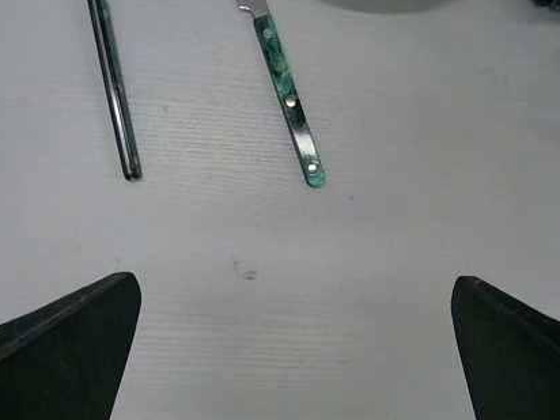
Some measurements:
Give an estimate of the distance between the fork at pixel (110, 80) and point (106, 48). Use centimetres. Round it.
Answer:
~2 cm
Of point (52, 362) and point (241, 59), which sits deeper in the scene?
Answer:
The more distant is point (241, 59).
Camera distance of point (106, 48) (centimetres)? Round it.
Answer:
It's about 33 cm away.
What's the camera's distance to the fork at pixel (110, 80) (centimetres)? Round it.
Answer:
That's 33 cm.
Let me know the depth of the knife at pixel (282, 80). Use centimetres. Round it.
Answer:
Roughly 34 cm from the viewpoint.
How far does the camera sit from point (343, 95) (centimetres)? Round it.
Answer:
Looks like 35 cm.
